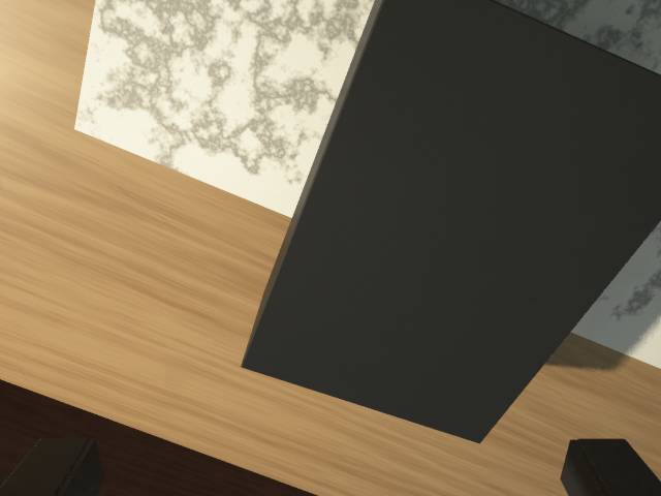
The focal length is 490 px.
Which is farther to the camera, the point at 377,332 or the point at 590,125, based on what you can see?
the point at 377,332

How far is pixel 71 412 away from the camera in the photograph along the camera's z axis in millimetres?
637

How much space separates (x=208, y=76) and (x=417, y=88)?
144 millimetres

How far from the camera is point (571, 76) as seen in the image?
0.679 feet

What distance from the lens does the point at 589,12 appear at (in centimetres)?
26.8

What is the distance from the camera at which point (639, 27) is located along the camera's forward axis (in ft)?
0.886

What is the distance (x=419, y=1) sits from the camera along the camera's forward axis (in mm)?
197

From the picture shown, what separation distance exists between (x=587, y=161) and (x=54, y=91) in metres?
0.306

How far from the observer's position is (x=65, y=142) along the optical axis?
323 mm

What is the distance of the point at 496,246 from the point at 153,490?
55.6cm

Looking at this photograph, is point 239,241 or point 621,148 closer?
point 621,148

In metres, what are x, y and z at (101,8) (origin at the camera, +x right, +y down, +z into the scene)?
(-0.131, -0.137, 0.282)

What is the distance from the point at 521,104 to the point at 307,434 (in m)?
0.344

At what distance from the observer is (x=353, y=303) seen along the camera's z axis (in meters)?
0.271

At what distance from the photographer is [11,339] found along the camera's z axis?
1.352 feet

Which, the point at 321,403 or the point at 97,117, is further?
the point at 321,403

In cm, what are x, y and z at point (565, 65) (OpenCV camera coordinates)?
(9.7, -7.6, 20.5)
